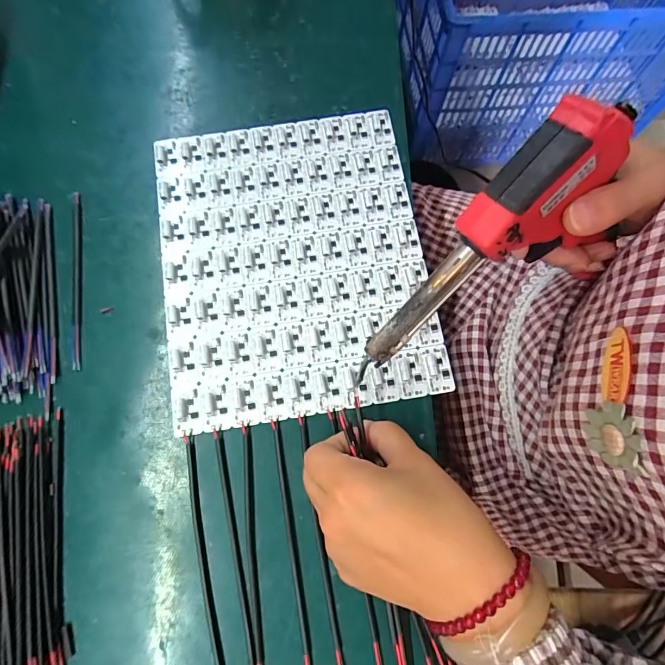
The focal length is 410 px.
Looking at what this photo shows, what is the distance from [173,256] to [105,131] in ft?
0.428

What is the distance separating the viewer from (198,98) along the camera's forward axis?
1.188 feet

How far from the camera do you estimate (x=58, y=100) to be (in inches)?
14.45

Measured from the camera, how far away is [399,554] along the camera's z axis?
0.193 meters

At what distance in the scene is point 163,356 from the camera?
0.295 metres

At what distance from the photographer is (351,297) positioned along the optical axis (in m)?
0.308

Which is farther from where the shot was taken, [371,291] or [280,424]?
[371,291]

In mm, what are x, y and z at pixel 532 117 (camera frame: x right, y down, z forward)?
(502, -535, 1059)

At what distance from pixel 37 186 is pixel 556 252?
391 millimetres

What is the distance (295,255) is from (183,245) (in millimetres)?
86

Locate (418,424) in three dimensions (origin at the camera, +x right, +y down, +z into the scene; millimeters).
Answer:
(59, 64, 278)

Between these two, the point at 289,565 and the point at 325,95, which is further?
the point at 325,95

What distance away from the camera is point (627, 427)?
18.5 cm

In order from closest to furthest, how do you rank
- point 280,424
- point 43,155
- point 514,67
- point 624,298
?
1. point 624,298
2. point 280,424
3. point 43,155
4. point 514,67

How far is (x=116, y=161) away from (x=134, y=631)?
34.1 centimetres

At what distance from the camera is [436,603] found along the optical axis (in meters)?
0.190

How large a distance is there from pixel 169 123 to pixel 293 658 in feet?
1.331

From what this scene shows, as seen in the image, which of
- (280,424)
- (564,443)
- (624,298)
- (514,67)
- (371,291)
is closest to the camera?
(624,298)

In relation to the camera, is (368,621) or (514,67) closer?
(368,621)

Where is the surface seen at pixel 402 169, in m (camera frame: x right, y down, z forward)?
(0.056, -0.131, 0.340)

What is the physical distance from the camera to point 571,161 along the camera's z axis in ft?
0.651

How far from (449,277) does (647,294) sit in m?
0.096

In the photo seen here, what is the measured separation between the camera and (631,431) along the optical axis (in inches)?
7.22
